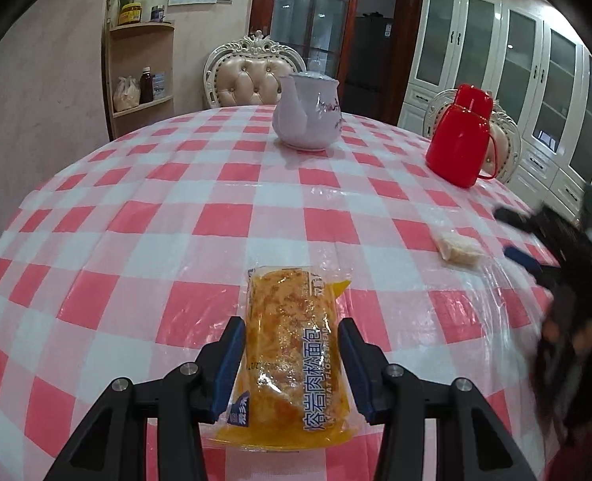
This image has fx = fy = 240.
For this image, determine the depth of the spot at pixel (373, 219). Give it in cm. 26.2 cm.
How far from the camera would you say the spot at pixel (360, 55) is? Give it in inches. 65.8 in.
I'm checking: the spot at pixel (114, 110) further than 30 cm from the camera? Yes.
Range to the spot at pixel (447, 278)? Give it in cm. 20.5 cm.
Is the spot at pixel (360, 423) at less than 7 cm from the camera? No.
